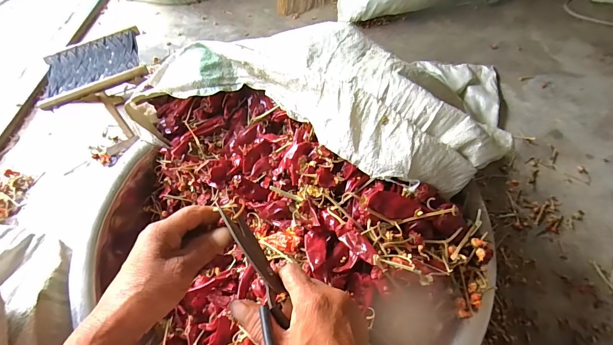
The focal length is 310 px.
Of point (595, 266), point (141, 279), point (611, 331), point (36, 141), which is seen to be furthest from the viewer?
point (36, 141)

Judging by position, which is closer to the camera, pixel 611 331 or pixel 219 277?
pixel 219 277

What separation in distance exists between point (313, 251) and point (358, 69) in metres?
0.284

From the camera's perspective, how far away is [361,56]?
521mm

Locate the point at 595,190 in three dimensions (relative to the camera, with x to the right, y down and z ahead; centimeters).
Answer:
(82.5, 5.2, 89.8)

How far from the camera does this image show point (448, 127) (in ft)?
1.437

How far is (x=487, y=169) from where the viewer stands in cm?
92.3

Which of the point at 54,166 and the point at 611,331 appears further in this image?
the point at 54,166

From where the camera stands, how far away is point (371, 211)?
401mm

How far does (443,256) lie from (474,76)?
948 mm

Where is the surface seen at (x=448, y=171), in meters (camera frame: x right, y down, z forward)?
(0.196, -0.001, 0.434)

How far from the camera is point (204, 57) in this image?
59.1cm

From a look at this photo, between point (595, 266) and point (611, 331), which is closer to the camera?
point (611, 331)

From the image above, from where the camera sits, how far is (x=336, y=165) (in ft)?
1.533

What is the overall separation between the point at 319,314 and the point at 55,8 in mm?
1932

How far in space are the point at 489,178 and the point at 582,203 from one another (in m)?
0.250

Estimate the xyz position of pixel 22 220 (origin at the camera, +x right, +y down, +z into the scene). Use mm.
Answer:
(-799, 136, 886)

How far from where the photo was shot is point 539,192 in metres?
0.900

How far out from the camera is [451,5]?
53.62 inches

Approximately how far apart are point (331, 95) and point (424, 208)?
20.3 centimetres

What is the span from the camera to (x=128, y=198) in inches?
25.25

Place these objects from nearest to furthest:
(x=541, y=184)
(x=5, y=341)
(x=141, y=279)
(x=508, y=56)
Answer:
1. (x=141, y=279)
2. (x=5, y=341)
3. (x=541, y=184)
4. (x=508, y=56)

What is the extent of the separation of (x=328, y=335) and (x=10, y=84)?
156.2 cm
